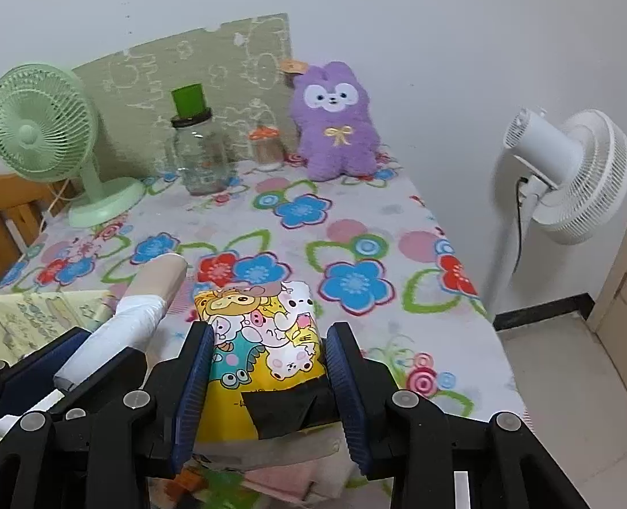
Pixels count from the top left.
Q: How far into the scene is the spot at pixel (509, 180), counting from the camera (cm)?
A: 77.2 centimeters.
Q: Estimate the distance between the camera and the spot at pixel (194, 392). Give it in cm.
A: The camera is 8.9 centimeters from the spot at pixel (194, 392).
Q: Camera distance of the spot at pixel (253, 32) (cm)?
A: Looks like 55.5 centimeters.
